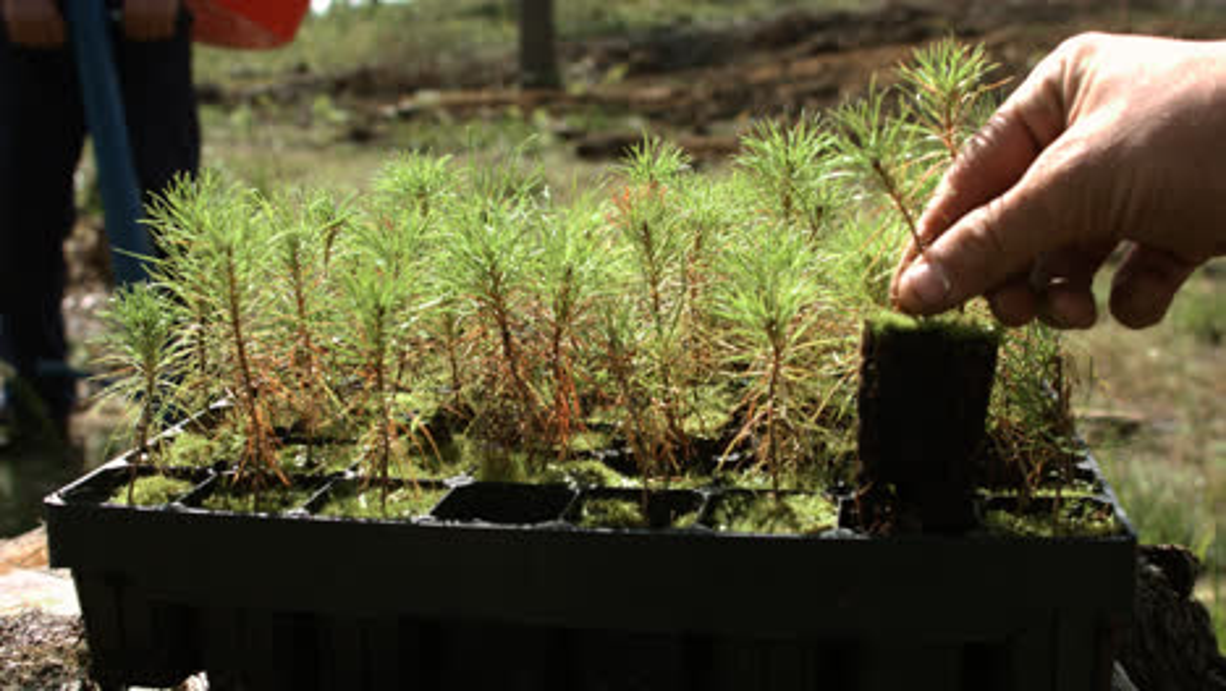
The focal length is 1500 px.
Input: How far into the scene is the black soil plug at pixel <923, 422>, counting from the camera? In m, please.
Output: roughly 0.516 m
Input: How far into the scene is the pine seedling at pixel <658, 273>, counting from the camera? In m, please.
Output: roughly 0.627 m
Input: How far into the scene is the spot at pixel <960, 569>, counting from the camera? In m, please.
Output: roughly 0.505 m
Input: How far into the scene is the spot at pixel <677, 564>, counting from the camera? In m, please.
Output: roughly 0.516 m
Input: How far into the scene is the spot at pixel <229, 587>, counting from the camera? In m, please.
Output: roughly 0.549 m
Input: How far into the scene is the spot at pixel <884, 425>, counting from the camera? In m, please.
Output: roughly 0.523 m
